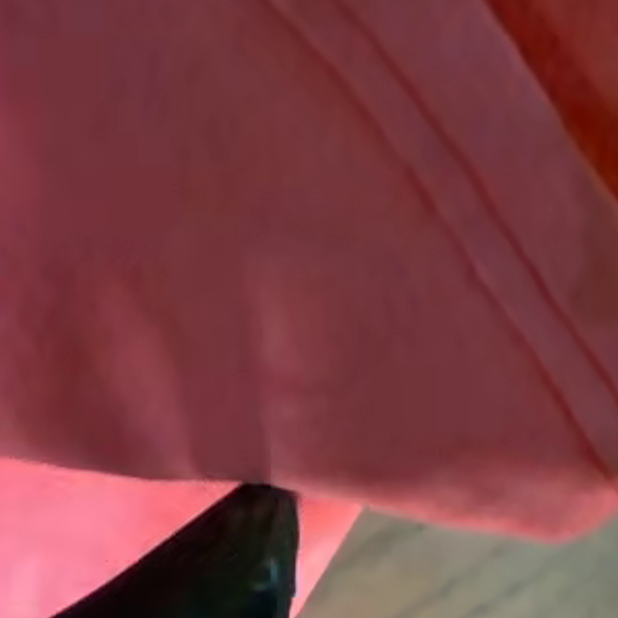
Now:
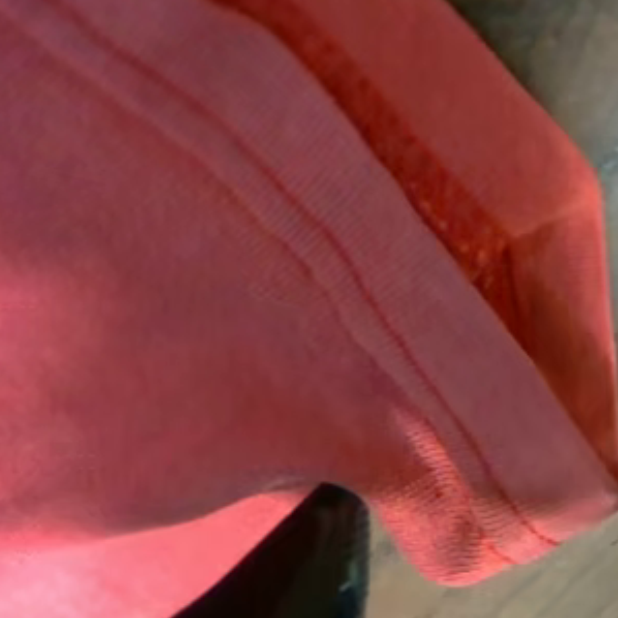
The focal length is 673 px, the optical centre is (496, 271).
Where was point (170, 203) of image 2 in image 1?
[303, 111]
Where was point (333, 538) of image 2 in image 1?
on the gripper
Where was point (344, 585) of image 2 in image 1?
on the gripper
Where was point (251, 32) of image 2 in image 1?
out of view
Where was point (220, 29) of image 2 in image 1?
out of view
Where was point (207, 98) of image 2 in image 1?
[365, 1]
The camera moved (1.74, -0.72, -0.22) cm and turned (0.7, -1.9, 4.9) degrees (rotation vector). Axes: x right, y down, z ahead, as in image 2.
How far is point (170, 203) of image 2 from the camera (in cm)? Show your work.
Match in image 1: (303, 111)
Lens distortion: small
Corrected for the turn = (303, 111) rotated by (-0.7, 1.9, -4.9) degrees = (315, 137)
Shift in x = 315 − 170 = 145 px
Pixels from centre = 315 − 496 = -181 px
Depth = (focal length × move right − pixels from centre × move ahead) ÷ shift = (673 × 1.74 − (-181) × (-0.22)) ÷ 145 = (1171.02 − 39.82) ÷ 145 = 1131.2 ÷ 145 = 7.8 cm
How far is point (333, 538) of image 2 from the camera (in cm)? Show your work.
Match in image 1: it moves with the camera, so can't triangulate
Estimated depth ≈ 7.6 cm
